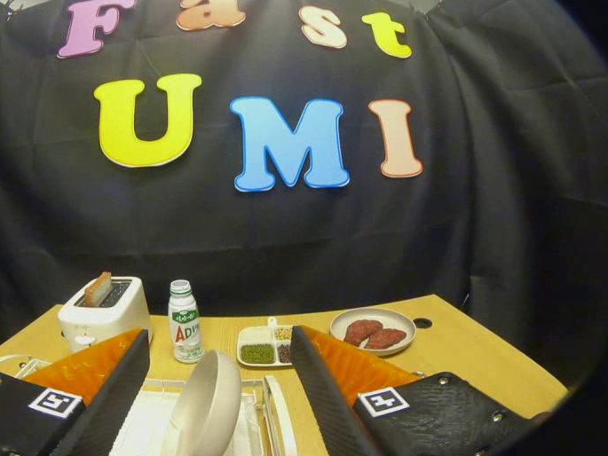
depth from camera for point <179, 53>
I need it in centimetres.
64.8 cm
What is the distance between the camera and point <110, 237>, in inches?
26.0 in
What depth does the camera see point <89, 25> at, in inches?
20.6 in
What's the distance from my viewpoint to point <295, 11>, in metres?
0.730 m
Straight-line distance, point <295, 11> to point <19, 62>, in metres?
1.000 m
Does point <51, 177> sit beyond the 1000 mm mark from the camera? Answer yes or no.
no
